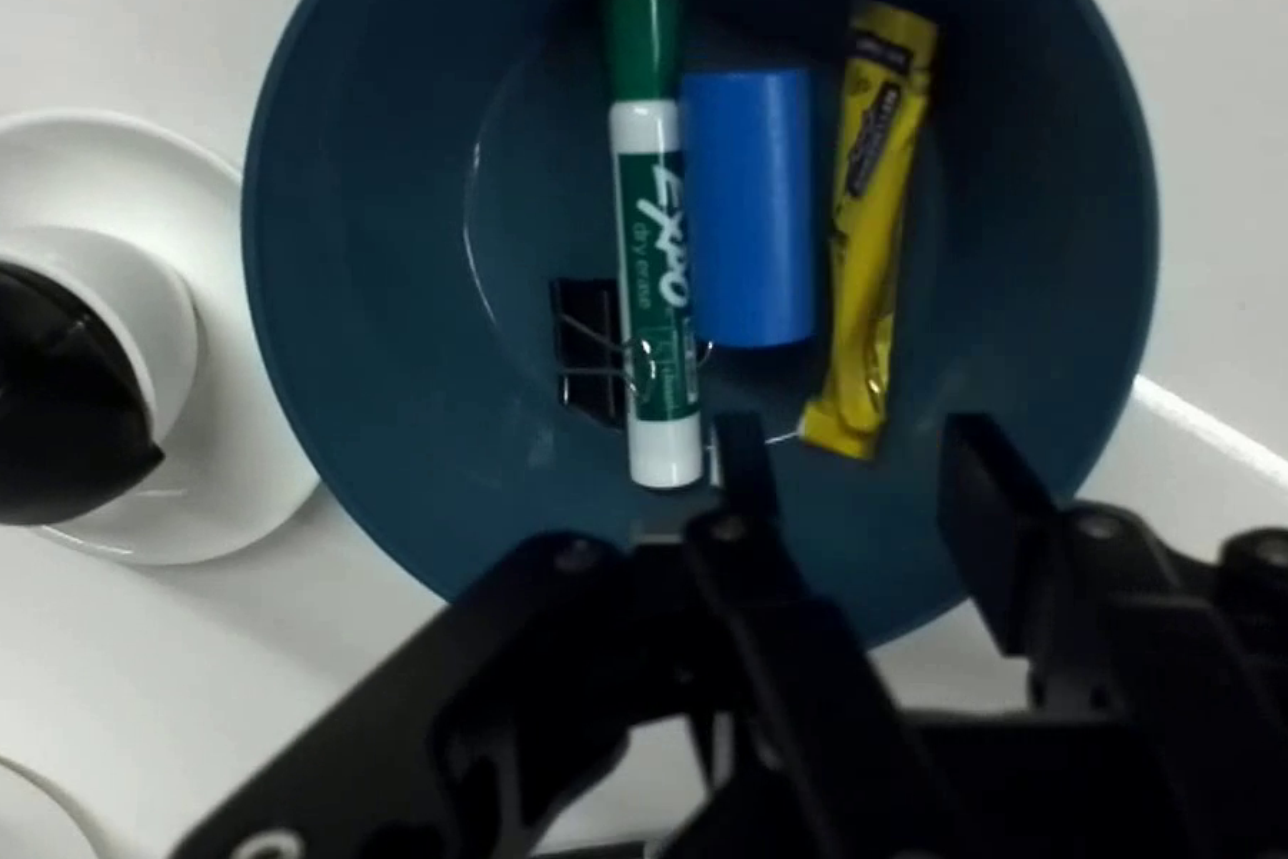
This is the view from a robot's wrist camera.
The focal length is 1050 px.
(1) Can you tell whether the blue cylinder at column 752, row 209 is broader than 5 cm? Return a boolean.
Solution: false
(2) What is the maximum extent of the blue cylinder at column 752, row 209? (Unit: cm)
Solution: approximately 6.2 cm
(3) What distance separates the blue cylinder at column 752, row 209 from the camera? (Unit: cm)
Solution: approximately 23.2 cm
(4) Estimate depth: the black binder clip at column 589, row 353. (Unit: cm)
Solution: approximately 26.3 cm
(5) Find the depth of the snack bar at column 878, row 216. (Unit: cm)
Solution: approximately 24.1 cm
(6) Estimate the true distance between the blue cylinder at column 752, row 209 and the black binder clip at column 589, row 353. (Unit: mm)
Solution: approximately 59 mm
